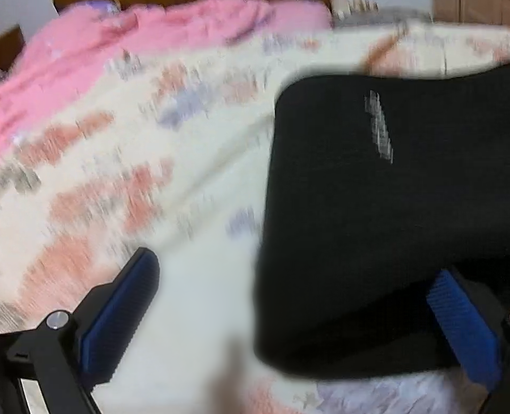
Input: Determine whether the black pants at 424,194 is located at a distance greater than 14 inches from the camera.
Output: no
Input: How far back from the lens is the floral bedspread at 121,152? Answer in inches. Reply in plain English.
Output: 13.7 inches or so.
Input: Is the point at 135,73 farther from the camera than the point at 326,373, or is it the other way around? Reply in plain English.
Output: I think the point at 135,73.
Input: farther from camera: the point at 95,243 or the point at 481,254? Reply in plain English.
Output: The point at 95,243 is the more distant one.
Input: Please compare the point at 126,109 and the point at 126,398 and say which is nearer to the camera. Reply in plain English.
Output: The point at 126,398 is nearer.
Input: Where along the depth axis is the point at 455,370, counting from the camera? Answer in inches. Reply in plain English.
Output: About 4.8 inches from the camera.
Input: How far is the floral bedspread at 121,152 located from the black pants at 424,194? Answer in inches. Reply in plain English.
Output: I get 12.4 inches.
